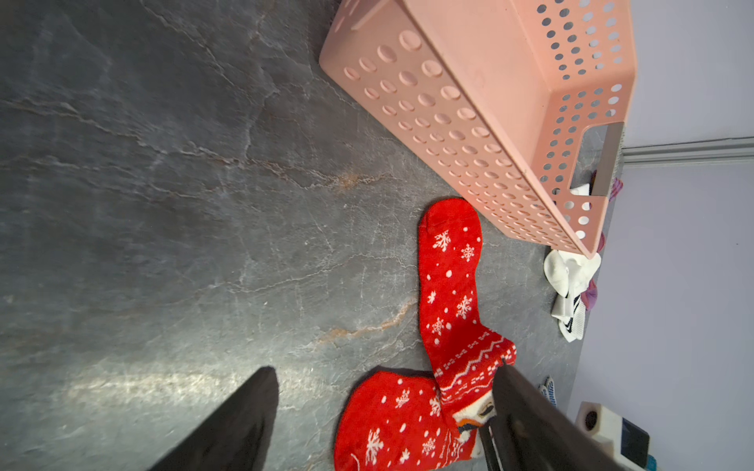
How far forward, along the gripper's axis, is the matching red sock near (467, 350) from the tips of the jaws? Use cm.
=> 10.3
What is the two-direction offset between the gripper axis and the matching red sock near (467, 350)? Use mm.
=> right by 78, then down by 107
